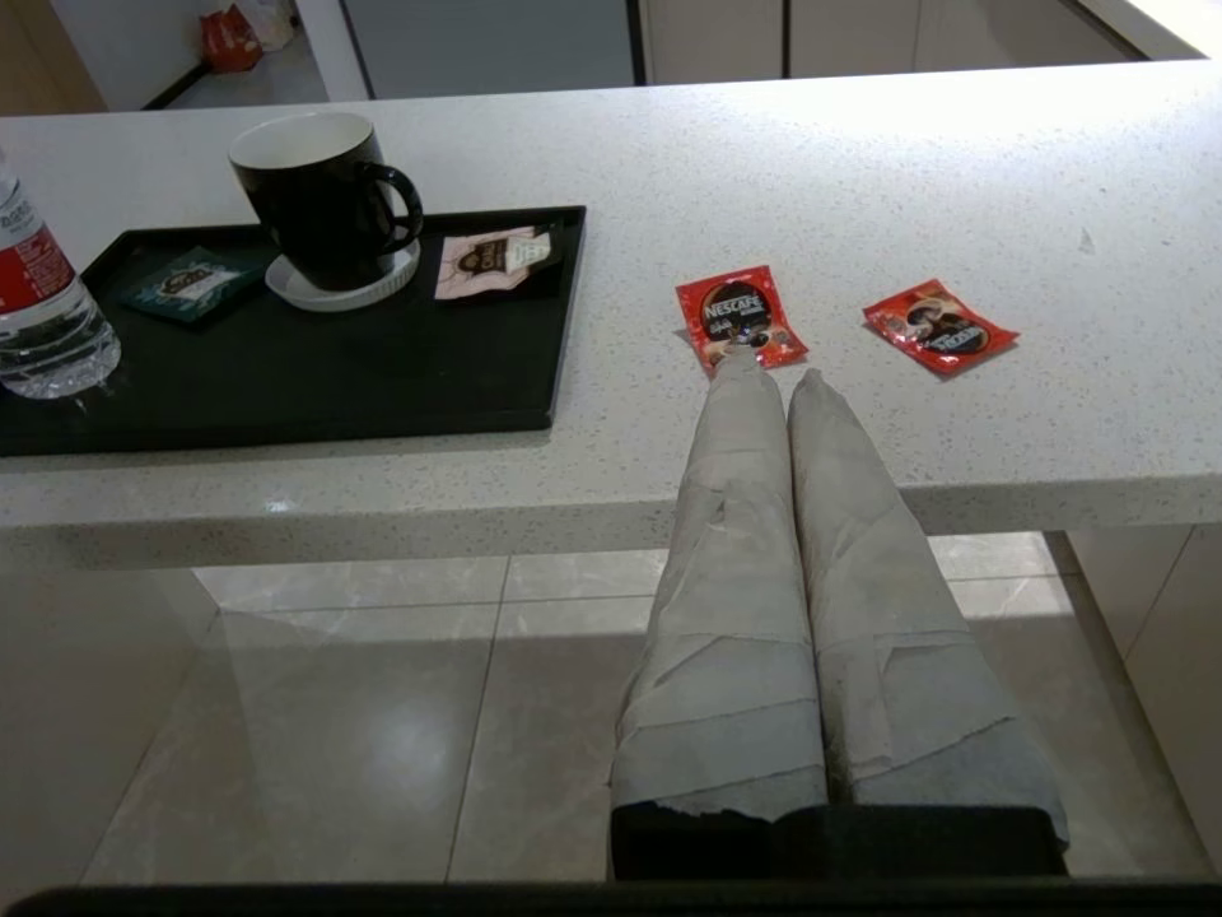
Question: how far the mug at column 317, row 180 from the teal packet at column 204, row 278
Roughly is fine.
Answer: 15 centimeters

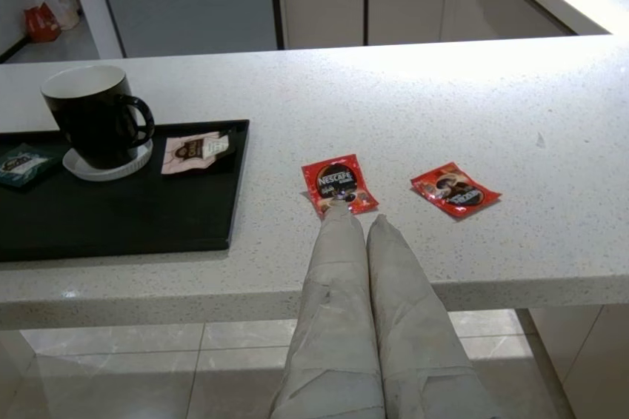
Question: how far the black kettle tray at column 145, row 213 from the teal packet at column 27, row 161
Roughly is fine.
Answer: 20 centimeters

